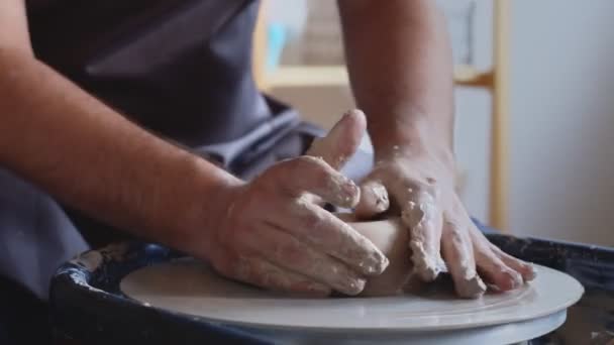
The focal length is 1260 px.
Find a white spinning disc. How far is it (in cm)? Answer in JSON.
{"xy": [343, 312], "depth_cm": 86.3}
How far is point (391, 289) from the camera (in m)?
0.92
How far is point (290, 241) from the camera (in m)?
0.90
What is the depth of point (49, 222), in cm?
110.6
